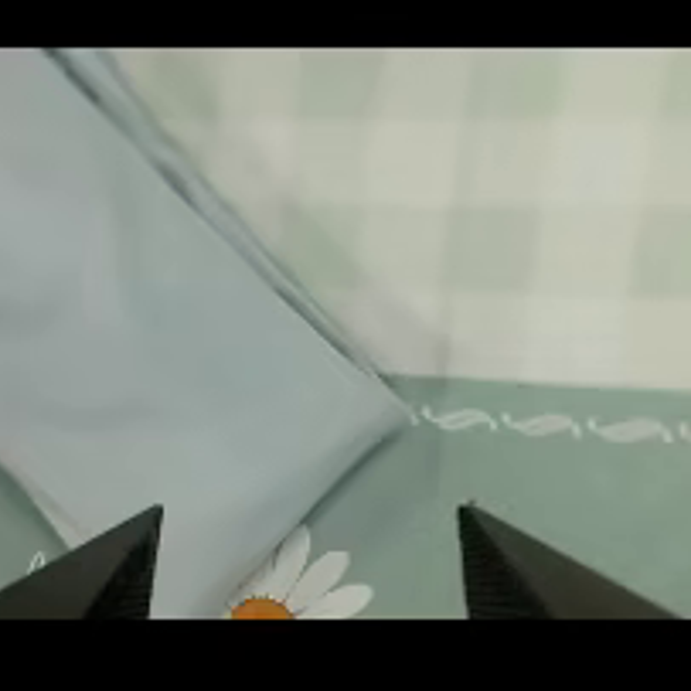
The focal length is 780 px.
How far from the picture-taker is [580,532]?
351 mm

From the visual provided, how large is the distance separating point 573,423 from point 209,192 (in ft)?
0.679

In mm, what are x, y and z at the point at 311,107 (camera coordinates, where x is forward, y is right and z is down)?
(379, -17, -114)

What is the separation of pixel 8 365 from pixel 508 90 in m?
0.284

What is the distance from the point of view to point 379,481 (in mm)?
382

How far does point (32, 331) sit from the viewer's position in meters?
0.401

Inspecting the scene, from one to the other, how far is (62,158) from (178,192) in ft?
0.208

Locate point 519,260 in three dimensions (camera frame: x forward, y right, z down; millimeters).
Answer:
(356, 78, -38)

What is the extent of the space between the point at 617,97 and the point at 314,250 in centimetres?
14.7

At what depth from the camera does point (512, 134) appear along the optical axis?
0.355 meters

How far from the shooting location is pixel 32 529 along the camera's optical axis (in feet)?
1.422

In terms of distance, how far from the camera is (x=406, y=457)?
0.376m

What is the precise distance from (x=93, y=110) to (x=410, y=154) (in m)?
0.163

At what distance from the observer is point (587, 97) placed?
1.134 feet

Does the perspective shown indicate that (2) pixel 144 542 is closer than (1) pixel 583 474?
Yes

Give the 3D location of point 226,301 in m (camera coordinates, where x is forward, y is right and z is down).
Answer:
(0.382, -0.059, -0.022)

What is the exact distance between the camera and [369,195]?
0.373 m

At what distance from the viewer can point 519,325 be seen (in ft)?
1.175

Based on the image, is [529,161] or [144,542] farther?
[529,161]

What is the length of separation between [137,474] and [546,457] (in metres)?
0.203
